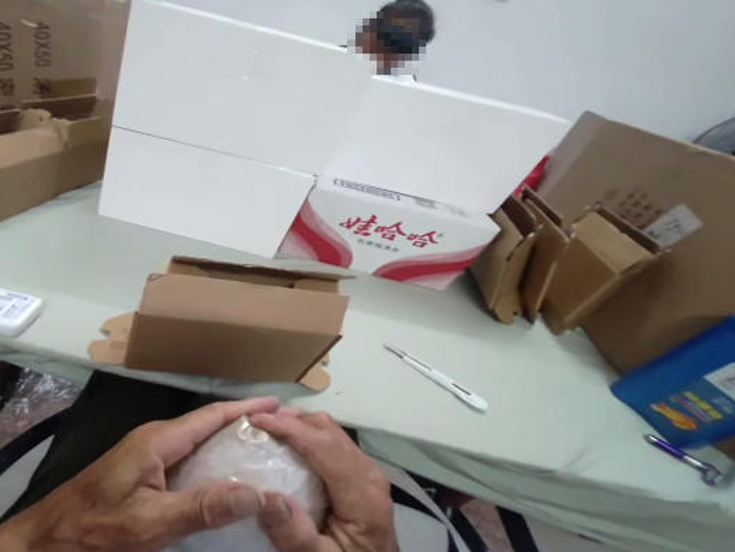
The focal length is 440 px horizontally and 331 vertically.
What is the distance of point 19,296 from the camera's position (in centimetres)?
46.1

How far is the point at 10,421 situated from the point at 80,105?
862 mm

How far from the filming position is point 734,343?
0.76 m

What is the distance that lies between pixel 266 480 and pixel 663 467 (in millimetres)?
683

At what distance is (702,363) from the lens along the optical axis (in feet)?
2.57

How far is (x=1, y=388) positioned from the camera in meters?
0.78

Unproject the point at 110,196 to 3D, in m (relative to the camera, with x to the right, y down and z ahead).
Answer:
(-0.441, -0.182, 0.678)

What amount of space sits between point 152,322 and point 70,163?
1.813 ft

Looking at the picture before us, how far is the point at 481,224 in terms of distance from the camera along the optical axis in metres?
0.85

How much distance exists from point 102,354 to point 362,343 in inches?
14.64

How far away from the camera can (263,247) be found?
0.79m

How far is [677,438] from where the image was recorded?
0.81 m

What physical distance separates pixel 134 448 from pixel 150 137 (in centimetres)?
59.2

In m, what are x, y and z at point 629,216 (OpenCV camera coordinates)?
(0.460, -0.153, 1.006)

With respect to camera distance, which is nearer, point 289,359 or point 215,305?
point 215,305

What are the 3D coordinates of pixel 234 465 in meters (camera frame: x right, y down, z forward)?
(-0.071, 0.133, 0.235)

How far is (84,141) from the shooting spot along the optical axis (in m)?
0.69

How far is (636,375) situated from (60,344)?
89.3 cm

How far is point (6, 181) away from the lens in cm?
54.0
